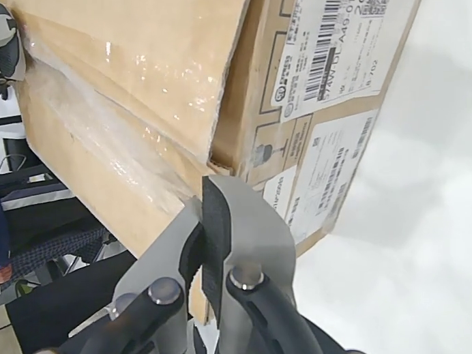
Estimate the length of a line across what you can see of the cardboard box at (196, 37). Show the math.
Real size ≈ 28.0 cm
Opposite edges: (26, 40), (406, 35)
Apparent size = √((406 − 26)² + (40 − 35)²) = 380 px
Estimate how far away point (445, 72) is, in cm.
20.6
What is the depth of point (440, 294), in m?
0.249
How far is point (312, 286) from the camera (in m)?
0.335
